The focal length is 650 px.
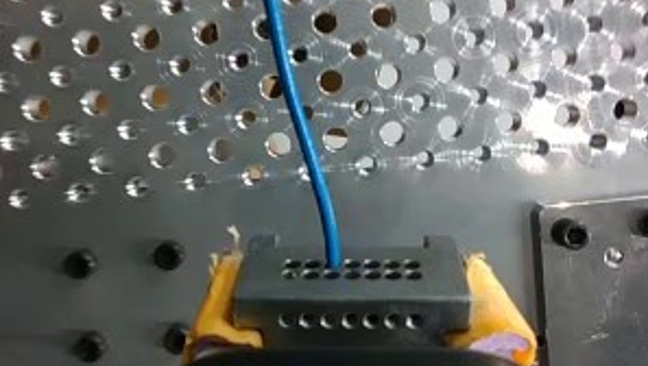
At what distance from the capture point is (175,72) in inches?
8.91

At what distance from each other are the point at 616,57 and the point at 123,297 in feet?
0.623

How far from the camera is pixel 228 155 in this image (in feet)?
0.750

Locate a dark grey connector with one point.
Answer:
(352, 275)

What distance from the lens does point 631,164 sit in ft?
0.745

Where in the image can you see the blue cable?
(293,99)

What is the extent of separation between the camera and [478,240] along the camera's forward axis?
0.230 metres

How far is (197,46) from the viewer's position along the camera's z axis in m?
0.224

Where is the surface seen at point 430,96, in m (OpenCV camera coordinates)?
(0.037, -0.030, 0.225)

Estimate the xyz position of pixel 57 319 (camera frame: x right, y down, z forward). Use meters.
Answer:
(-0.094, 0.048, 0.234)

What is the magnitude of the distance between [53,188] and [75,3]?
63 millimetres

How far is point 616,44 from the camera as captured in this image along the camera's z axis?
8.77 inches

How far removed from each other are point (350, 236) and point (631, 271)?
0.324 feet

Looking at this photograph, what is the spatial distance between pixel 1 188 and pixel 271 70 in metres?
0.101

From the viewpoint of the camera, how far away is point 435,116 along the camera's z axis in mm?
226

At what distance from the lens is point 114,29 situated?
0.224 metres
